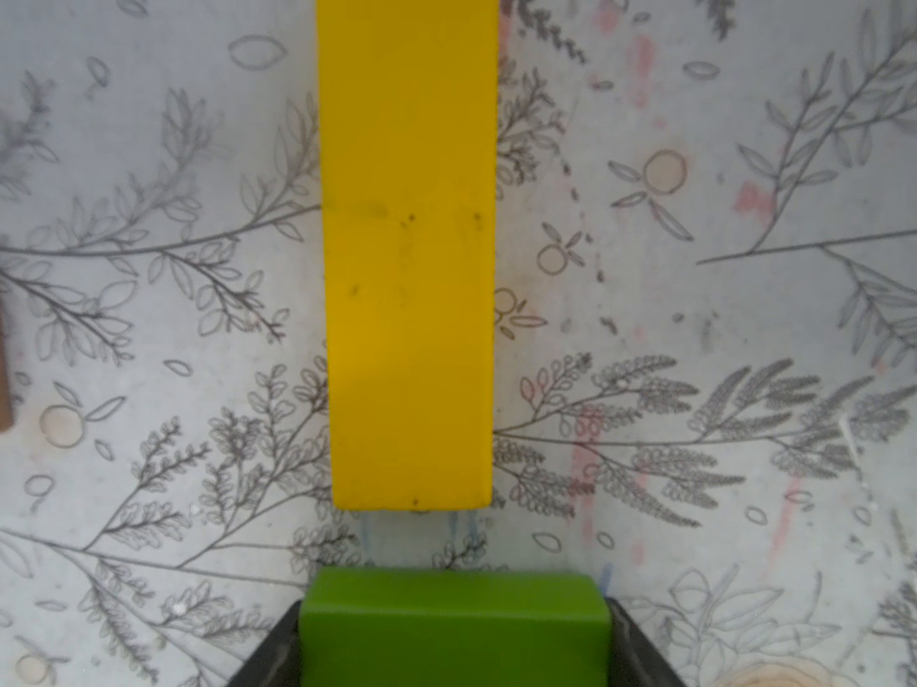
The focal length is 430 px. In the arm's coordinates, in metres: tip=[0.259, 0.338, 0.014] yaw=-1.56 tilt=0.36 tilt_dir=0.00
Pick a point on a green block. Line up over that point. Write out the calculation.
Green block: at (455, 665)
Where the gripper would land: (456, 623)
Gap right in the image: about 0.000 m
Gap up in the image: about 0.001 m
Image right, in the arm's axes = (cos(yaw), sin(yaw)) = (cos(-1.56), sin(-1.56)) = (0.011, -1.000)
Image up, in the arm's axes = (-sin(yaw), cos(yaw)) = (1.000, 0.011)
Move = gap right * image right + gap up * image up = 0.000 * (0.011, -1.000) + 0.001 * (1.000, 0.011) = (0.001, 0.000) m
New position = tip + move = (0.259, 0.338) + (0.001, 0.000) = (0.260, 0.338) m
Distance to move = sqrt(0.001^2 + 0.000^2) = 0.001 m
Lined up to begin with (within 0.02 m)? 0.001 < 0.02, so yes
